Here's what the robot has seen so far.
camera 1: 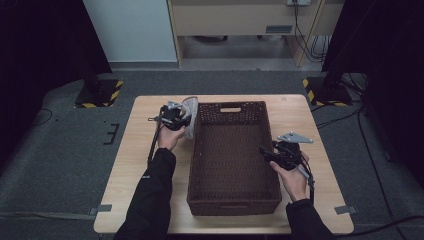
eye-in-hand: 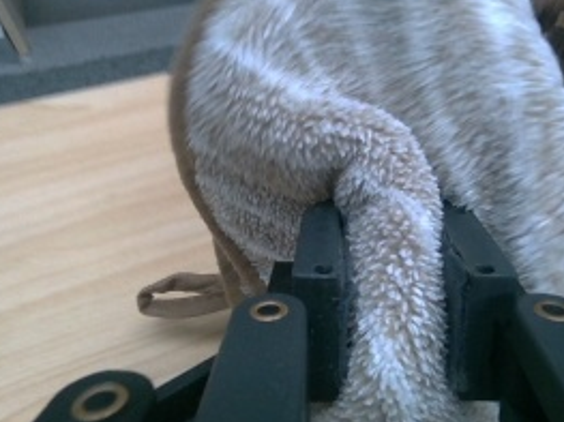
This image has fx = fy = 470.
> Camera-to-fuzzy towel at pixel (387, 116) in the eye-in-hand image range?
I'd say 3.7 inches.
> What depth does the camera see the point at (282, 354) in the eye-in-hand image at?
I'd say 2.5 inches.
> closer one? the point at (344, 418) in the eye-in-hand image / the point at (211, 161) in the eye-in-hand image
The point at (344, 418) in the eye-in-hand image is closer to the camera.
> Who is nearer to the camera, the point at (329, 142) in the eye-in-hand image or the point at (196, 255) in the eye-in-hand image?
Going with the point at (329, 142) in the eye-in-hand image.
